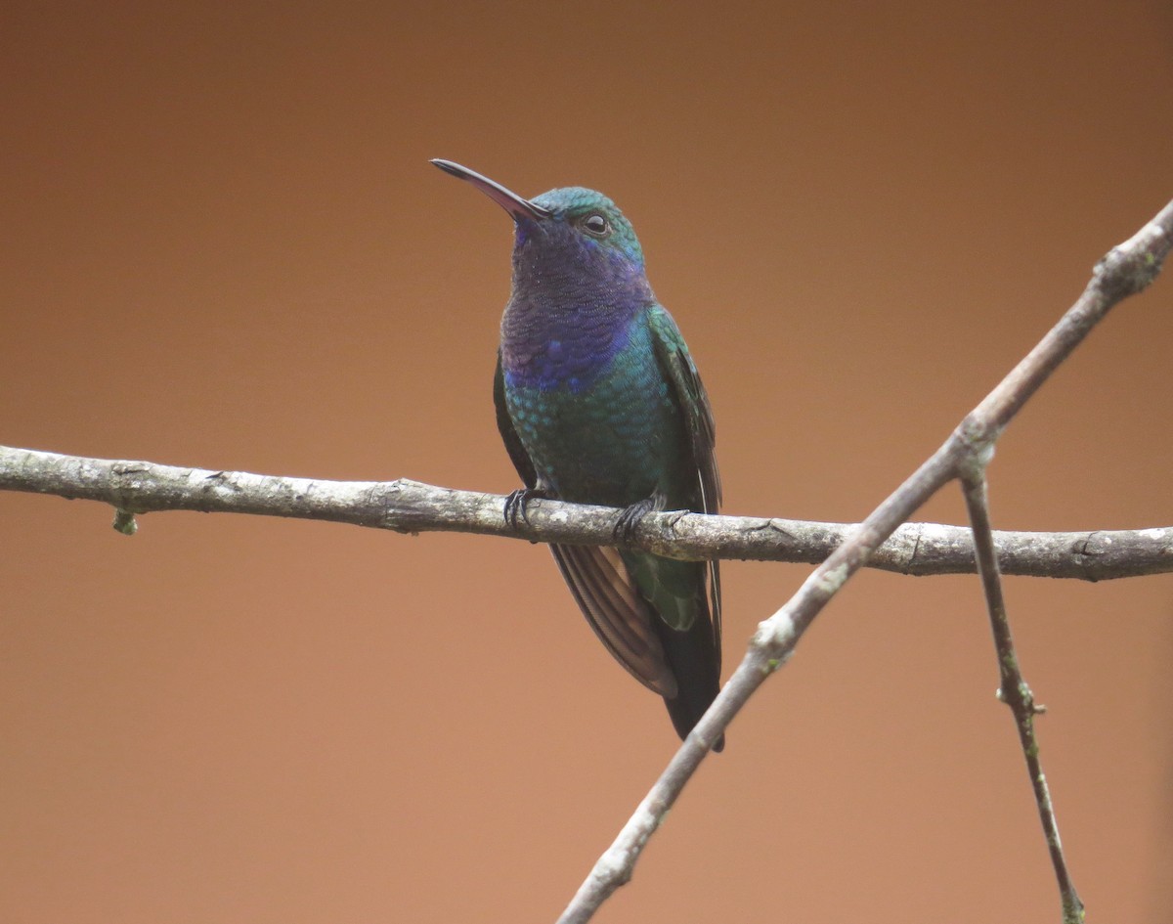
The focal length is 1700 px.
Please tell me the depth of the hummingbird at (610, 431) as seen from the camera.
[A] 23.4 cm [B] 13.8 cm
[A] 23.4 cm
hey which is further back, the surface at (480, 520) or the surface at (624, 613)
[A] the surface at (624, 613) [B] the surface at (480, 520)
[A] the surface at (624, 613)
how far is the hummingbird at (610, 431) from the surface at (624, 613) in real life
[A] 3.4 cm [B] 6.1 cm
[A] 3.4 cm
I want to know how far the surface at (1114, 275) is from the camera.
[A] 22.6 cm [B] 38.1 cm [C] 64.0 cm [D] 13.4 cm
[D] 13.4 cm
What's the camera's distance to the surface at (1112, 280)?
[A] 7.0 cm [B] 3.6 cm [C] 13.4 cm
[C] 13.4 cm
